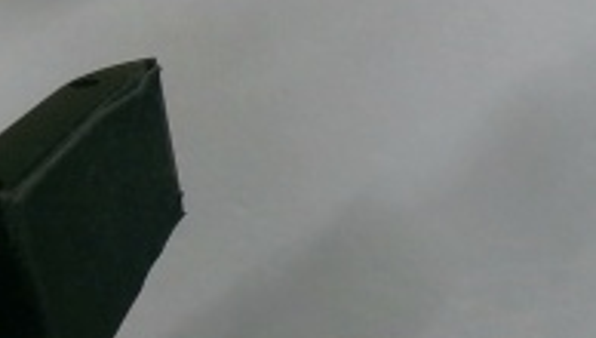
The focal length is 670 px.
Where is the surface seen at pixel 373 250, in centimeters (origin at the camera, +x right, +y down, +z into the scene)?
(1.6, 1.7, 13.8)

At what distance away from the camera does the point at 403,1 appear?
16.6cm

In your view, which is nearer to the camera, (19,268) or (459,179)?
(19,268)

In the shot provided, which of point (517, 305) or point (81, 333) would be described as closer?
point (81, 333)

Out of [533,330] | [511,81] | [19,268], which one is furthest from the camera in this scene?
[511,81]

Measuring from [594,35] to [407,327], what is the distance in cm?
8.9

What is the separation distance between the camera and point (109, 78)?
95mm

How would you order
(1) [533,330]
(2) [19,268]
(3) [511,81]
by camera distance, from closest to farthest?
(2) [19,268] → (1) [533,330] → (3) [511,81]

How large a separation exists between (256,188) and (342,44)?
42 mm

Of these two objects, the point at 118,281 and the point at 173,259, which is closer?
the point at 118,281

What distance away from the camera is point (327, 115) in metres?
0.153

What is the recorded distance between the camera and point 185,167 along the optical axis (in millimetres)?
149

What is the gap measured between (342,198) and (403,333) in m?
0.031

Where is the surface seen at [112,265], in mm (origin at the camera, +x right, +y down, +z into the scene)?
(-22, 12, 87)

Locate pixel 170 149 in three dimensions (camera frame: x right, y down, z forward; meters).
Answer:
(-0.018, -0.003, 0.102)

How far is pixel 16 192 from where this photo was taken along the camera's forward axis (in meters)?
0.070

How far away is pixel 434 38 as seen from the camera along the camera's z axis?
161mm

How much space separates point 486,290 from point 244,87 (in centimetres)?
7.1

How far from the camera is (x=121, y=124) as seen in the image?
8.9 centimetres

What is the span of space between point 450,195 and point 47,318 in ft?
0.298

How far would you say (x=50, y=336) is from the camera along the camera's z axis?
7.5 cm

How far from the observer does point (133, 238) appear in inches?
3.62

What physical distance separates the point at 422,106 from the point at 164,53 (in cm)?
6.1
